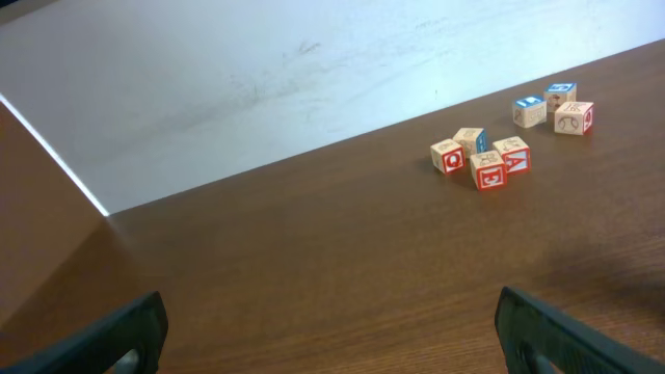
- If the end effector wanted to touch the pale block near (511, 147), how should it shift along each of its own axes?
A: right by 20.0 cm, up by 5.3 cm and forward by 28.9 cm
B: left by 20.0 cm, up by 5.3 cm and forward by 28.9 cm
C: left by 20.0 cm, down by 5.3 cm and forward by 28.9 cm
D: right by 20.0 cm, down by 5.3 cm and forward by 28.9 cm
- D: right by 20.0 cm, down by 5.3 cm and forward by 28.9 cm
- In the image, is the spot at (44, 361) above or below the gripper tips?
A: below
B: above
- A: below
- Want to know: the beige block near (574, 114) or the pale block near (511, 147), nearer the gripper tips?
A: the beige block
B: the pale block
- B: the pale block
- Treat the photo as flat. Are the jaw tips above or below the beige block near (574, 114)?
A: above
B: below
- B: below
